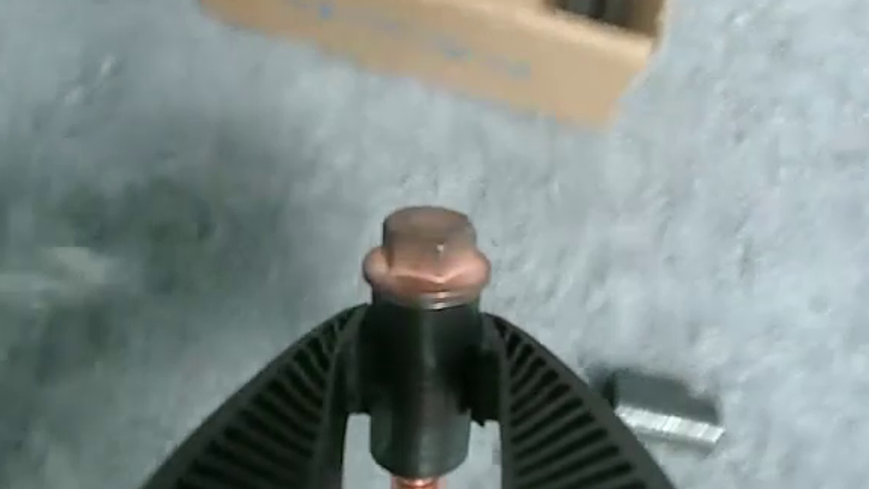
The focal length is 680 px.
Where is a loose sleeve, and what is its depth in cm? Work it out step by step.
Pixel: (663, 406)
Edges: (651, 440), (663, 374)
Size in pixels = sqrt((663 - 651)^2 + (440 - 374)^2) = 67 px
True size: about 2.1 cm
Distance from the camera = focal length * true size / size in pixels = 680 * 2.1 / 67 = 21.3 cm
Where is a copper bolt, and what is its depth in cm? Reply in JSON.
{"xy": [427, 261], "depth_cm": 10.8}
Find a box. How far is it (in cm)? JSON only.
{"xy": [415, 24], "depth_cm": 22.1}
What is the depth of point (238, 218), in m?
0.23
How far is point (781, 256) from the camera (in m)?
0.24
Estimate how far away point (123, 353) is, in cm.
20.8
